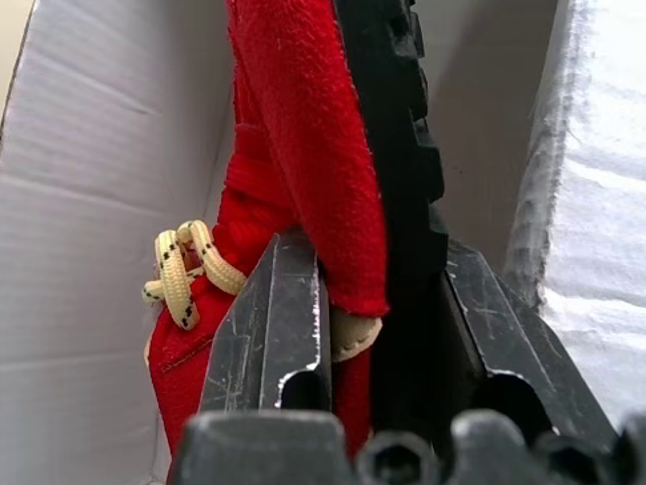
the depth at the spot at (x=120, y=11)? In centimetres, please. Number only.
17.7
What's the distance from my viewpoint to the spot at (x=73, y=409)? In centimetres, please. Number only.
19.6
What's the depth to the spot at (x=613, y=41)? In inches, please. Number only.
3.6
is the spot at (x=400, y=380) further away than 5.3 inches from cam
Nope.
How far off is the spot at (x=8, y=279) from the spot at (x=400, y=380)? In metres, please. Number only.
0.137
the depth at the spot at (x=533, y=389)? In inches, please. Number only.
2.3
